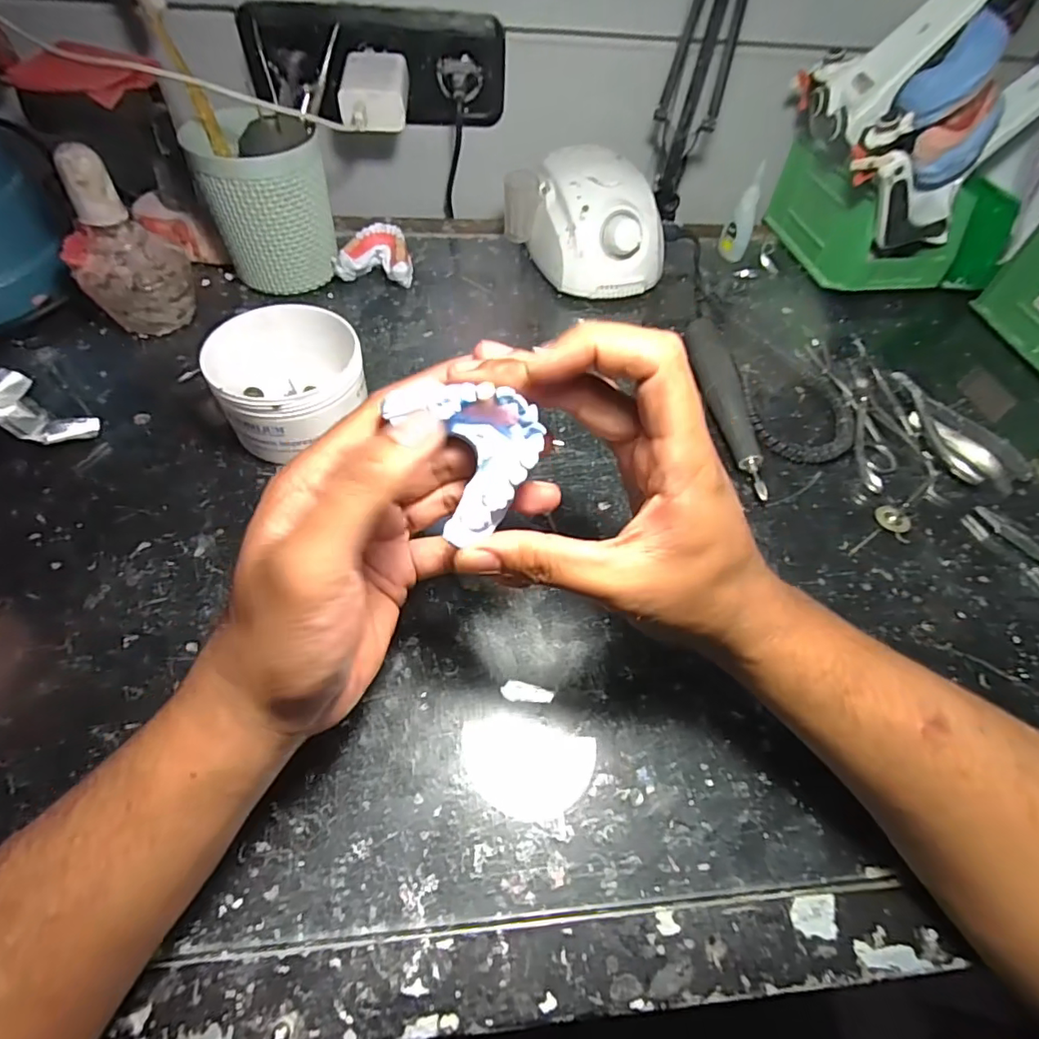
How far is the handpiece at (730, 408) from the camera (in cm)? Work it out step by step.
Opposite edges: (695, 318), (764, 503)
Real span ≈ 14.8 cm
Span in the image = √((764 − 695)² + (503 − 318)²) = 197 px
Focal length ≈ 530 px
Distance = focal length × real span / span in the image = 530 × 14.8 / 197 = 39.8 cm
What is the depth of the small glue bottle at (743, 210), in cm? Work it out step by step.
Opposite edges: (764, 161), (727, 261)
Real span ≈ 10.5 cm
Span in the image = √((764 − 727)² + (261 − 161)²) = 107 px
Distance = focal length × real span / span in the image = 530 × 10.5 / 107 = 52.0 cm
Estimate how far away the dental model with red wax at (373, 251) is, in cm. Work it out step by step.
Opposite edges: (333, 262), (412, 262)
Real span ≈ 7.1 cm
Span in the image = 412 − 333 = 79 px
Distance = focal length × real span / span in the image = 530 × 7.1 / 79 = 47.6 cm
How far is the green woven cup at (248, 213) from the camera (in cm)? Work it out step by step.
Opposite edges: (234, 108), (308, 292)
Real span ≈ 16.3 cm
Span in the image = √((308 − 234)² + (292 − 108)²) = 198 px
Distance = focal length × real span / span in the image = 530 × 16.3 / 198 = 43.6 cm
